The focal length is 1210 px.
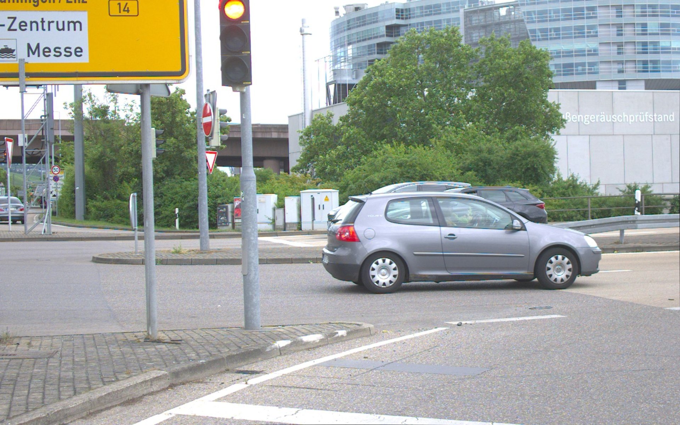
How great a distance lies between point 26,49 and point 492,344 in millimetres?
5201

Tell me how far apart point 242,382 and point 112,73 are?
333 centimetres

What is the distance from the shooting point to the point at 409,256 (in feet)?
56.7

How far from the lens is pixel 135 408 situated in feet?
26.9

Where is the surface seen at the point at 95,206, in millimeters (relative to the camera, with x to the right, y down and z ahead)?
(-13092, -93, 65507)

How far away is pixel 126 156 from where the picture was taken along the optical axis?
6358 centimetres

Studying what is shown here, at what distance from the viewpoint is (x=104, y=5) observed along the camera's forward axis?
11.0m

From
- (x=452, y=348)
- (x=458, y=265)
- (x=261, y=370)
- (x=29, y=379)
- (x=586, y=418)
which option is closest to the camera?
(x=586, y=418)

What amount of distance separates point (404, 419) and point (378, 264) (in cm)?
944

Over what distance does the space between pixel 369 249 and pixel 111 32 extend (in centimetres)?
701

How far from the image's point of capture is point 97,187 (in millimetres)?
67297

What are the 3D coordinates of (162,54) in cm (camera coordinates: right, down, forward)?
(-161, -141, 1117)

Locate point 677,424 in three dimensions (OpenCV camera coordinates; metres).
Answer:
(2.16, 1.37, 7.72)

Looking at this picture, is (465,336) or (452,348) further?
(465,336)

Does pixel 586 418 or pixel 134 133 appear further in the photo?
pixel 134 133

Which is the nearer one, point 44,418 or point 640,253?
point 44,418

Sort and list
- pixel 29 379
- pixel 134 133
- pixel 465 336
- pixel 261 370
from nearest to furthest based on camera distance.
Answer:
pixel 29 379 → pixel 261 370 → pixel 465 336 → pixel 134 133

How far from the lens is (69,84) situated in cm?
1096

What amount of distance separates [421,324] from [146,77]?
463 centimetres

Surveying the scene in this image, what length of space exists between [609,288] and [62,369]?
1084 centimetres

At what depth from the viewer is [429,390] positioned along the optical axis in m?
8.95

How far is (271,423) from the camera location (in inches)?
303

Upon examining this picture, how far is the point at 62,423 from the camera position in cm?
738
